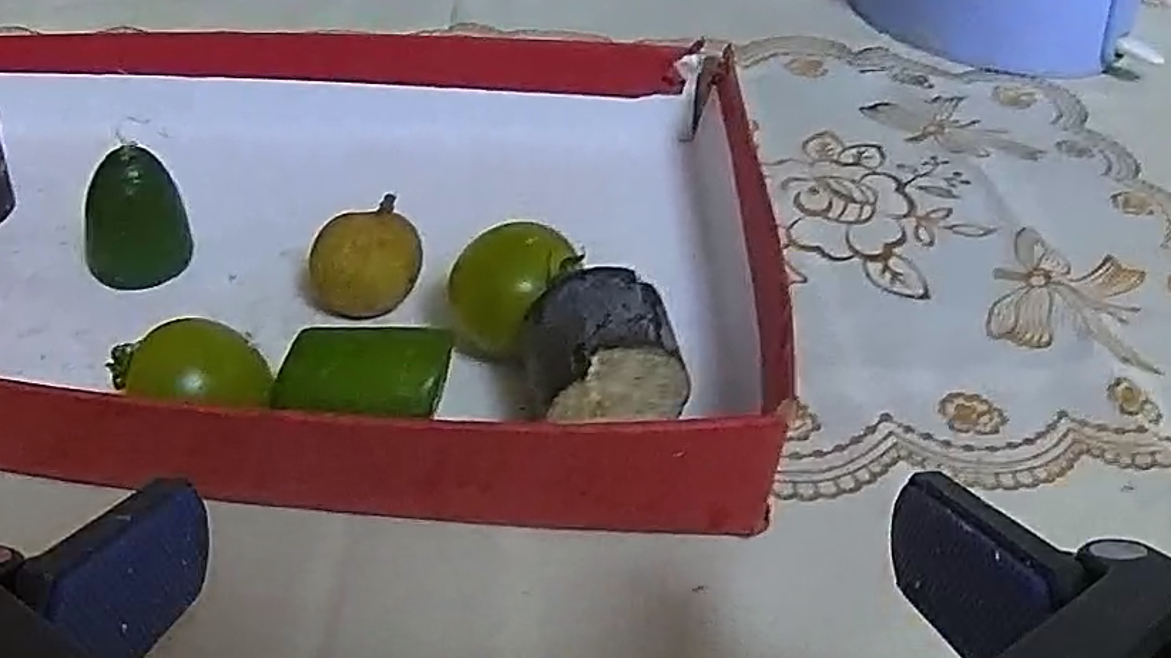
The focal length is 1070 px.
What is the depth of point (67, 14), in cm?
48.4
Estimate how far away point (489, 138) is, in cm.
37.2
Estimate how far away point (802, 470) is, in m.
0.24
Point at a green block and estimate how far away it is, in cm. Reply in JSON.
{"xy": [366, 371], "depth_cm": 21.9}
